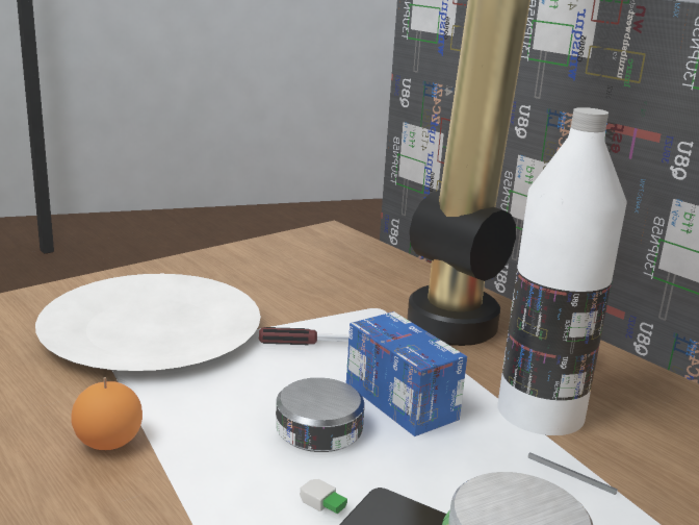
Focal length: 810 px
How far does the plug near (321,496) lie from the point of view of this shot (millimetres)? It's about 675 millimetres away.
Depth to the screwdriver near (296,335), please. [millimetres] It's roughly 939 millimetres from the lens.
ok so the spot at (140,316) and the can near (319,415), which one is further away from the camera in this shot The spot at (140,316) is farther.
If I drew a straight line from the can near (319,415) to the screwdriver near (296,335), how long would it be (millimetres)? About 201 millimetres.
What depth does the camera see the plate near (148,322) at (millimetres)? 971 millimetres from the camera.
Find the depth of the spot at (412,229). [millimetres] It's about 973 millimetres away.
